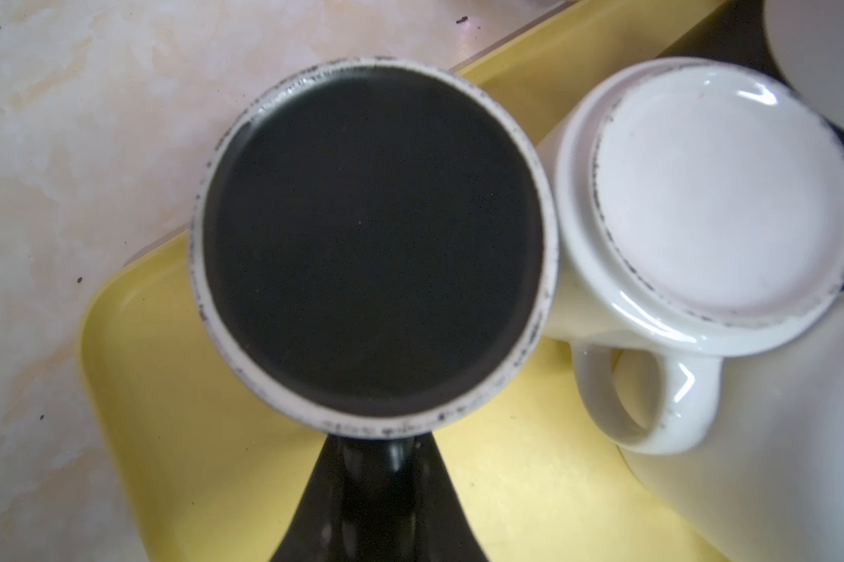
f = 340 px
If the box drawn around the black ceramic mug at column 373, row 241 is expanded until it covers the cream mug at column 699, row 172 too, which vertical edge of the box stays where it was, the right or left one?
Left
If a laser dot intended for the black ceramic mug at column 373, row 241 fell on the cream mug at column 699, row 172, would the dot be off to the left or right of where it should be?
Right
